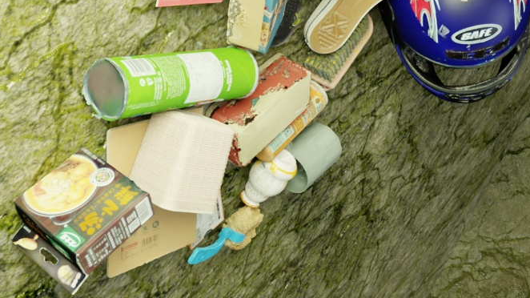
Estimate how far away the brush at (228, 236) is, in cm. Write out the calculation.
Opposite edges: (191, 264), (255, 207)
Real span parallel to the image plane ≈ 13.3 cm
Apparent span = √((255 − 191)² + (264 − 207)²) = 86 px
Focal length ≈ 730 px
Depth = focal length × real span ÷ apparent span = 730 × 13.3 ÷ 86 = 112.9 cm
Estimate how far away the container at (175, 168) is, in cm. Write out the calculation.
Opposite edges: (191, 112), (167, 210)
Real span parallel to the image plane ≈ 12.4 cm
Apparent span = √((191 − 167)² + (210 − 112)²) = 101 px
Depth = focal length × real span ÷ apparent span = 730 × 12.4 ÷ 101 = 89.6 cm
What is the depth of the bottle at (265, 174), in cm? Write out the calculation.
Opposite edges: (241, 194), (296, 161)
Real span parallel to the image plane ≈ 10.5 cm
Apparent span = √((296 − 241)² + (194 − 161)²) = 64 px
Depth = focal length × real span ÷ apparent span = 730 × 10.5 ÷ 64 = 119.8 cm
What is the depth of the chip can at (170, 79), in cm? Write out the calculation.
Opposite edges: (82, 92), (259, 73)
Real span parallel to the image plane ≈ 21.2 cm
Apparent span = √((259 − 82)² + (92 − 73)²) = 178 px
Depth = focal length × real span ÷ apparent span = 730 × 21.2 ÷ 178 = 86.9 cm
